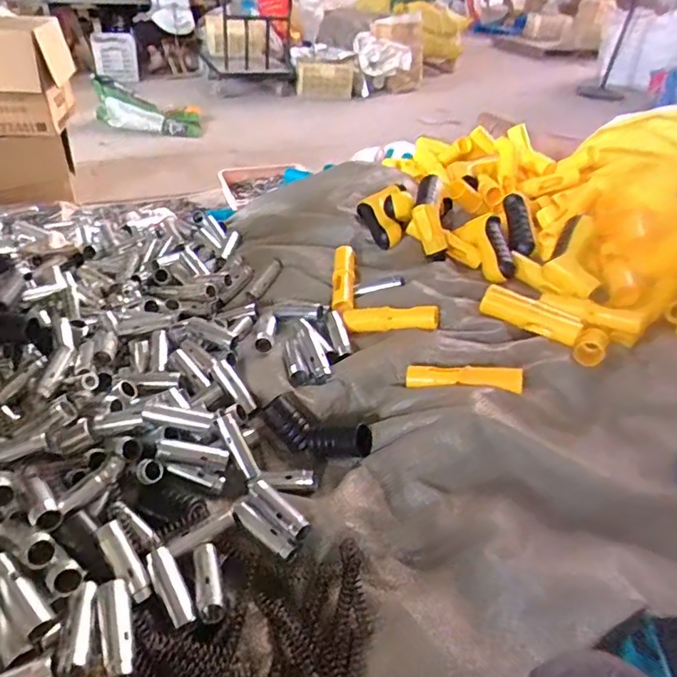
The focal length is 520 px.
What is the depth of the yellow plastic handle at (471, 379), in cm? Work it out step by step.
Edge pixels: (405, 374), (523, 381)
True size ≈ 13.1 cm
Size in the image = √((523 − 405)² + (381 − 374)²) = 118 px
Depth = focal length × true size ÷ size in the image = 520 × 13.1 ÷ 118 = 57.7 cm
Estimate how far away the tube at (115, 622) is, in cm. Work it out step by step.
Edge pixels: (111, 580), (120, 676)
True size ≈ 7.3 cm
Size in the image = √((120 − 111)² + (676 − 580)²) = 96 px
Depth = focal length × true size ÷ size in the image = 520 × 7.3 ÷ 96 = 39.5 cm
